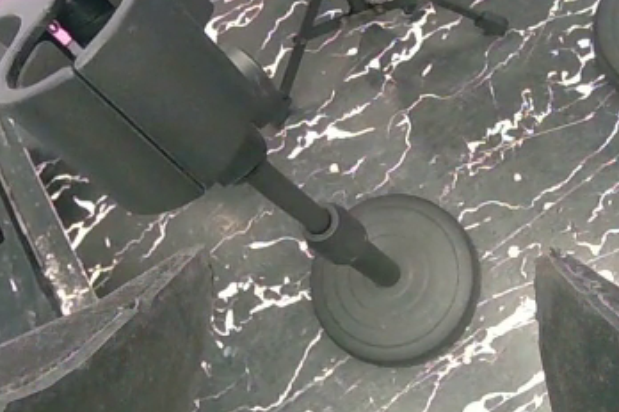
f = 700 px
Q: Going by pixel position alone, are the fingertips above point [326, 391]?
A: Yes.
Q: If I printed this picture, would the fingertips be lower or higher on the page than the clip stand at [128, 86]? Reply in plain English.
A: The fingertips are lower in the picture.
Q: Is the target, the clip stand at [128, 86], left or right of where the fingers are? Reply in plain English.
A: From what I can see, left.
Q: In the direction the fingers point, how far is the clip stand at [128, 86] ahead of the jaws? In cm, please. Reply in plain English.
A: Still 2.0 centimeters.
